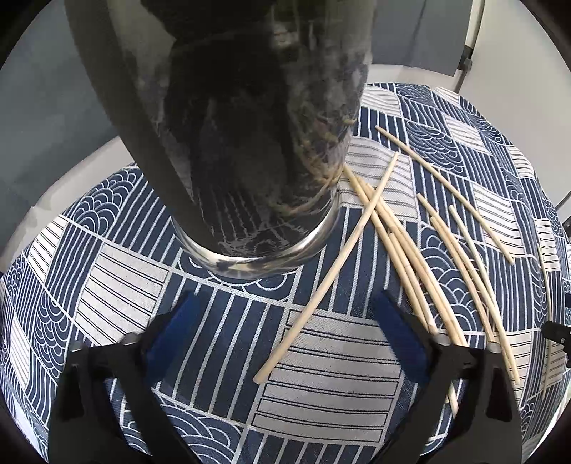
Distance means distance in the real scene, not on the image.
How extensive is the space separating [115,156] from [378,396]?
1.092 ft

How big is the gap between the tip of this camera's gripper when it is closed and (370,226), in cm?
6.8

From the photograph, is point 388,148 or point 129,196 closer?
point 129,196

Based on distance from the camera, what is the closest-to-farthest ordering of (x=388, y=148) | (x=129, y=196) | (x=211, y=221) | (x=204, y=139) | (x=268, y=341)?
(x=204, y=139) < (x=211, y=221) < (x=268, y=341) < (x=129, y=196) < (x=388, y=148)

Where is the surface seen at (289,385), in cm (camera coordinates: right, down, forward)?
(0.2, 7.8, 9.2)

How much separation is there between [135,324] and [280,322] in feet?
0.299

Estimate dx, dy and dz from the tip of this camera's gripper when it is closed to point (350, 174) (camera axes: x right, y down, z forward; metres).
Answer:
(0.048, -0.077, 0.022)

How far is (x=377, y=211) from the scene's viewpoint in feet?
0.463

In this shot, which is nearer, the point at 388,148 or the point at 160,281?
the point at 160,281

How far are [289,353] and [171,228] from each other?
0.109 meters

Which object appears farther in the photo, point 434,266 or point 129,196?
point 129,196

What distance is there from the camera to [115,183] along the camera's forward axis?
0.158 meters

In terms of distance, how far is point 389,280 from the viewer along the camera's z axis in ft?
0.388

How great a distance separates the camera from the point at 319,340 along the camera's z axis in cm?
10.4

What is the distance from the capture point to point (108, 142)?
0.183m

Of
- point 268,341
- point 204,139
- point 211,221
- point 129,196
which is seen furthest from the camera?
point 129,196

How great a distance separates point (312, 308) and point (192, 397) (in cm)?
8.5

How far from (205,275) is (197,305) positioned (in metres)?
0.019

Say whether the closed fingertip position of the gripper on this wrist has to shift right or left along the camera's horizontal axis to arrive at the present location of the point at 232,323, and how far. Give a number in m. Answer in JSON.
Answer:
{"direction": "left", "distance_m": 0.028}

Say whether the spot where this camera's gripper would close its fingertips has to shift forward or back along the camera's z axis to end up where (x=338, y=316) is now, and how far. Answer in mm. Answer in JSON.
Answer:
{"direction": "back", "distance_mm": 21}

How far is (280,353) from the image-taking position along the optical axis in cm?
10.0

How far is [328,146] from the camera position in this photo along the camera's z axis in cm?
6.8

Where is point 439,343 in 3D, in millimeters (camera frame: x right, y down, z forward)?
(61, 44, 63)

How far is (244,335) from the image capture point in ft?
0.344

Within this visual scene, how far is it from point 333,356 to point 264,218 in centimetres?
7.8

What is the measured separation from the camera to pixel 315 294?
11.4 cm

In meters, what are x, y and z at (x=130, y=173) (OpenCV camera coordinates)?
(-0.145, -0.055, 0.163)
